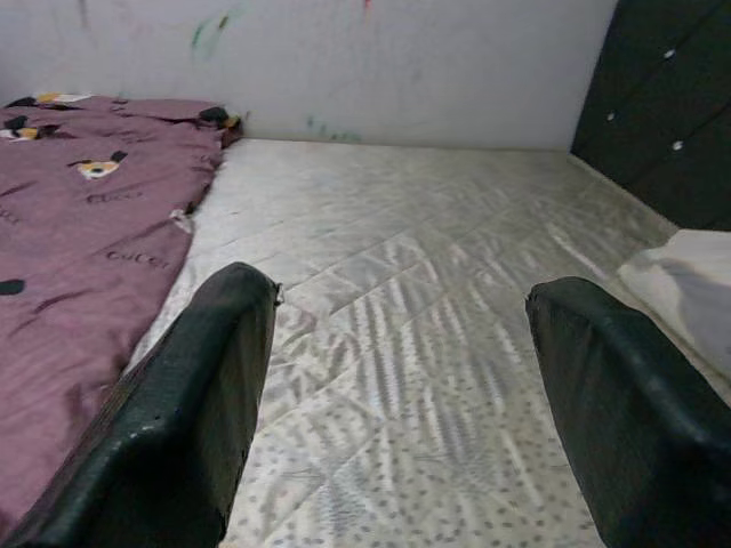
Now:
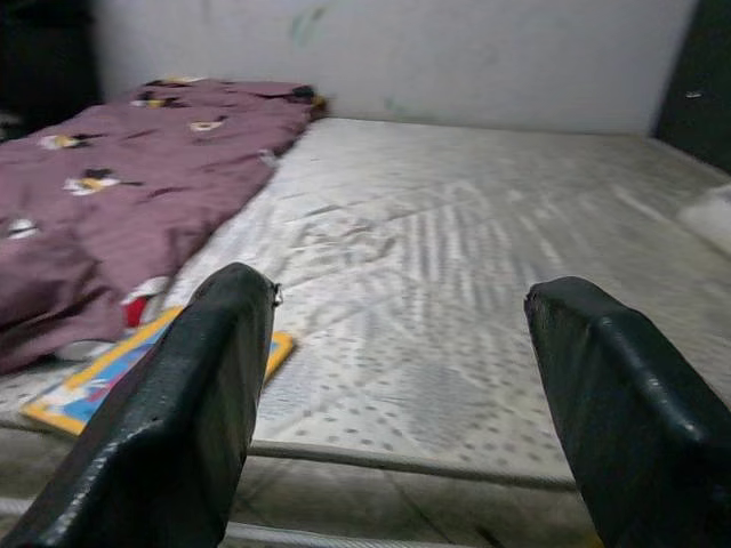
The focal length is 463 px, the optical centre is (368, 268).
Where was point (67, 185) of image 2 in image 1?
out of view
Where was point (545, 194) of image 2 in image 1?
[487, 246]
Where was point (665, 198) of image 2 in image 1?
[599, 242]
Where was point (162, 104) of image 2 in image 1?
[38, 134]
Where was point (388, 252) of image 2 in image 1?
[340, 370]
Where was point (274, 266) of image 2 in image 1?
hidden
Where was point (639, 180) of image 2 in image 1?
[571, 217]
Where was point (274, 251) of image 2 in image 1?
hidden
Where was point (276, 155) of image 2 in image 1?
[192, 211]
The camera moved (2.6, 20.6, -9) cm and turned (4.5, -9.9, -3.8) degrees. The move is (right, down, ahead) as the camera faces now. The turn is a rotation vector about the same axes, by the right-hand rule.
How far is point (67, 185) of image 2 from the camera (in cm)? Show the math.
In image 1: out of view, so can't triangulate
Depth by eye ≈ 82.1 cm
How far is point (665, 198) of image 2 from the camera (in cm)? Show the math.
In image 1: (599, 242)
Lens distortion: small
Corrected for the turn = (599, 242) rotated by (-4.5, 9.9, 3.8) degrees = (710, 298)
Parallax in y = 298 - 198 = 100 px
Pixels from centre = 298 - 268 = 30 px
Depth = (focal length * move down - pixels from centre * move ahead) / parallax = (463 * 20.6 - 30 * (-9)) / 100 = (9537.8 - (-270)) / 100 = 9807.8 / 100 = 98.1 cm
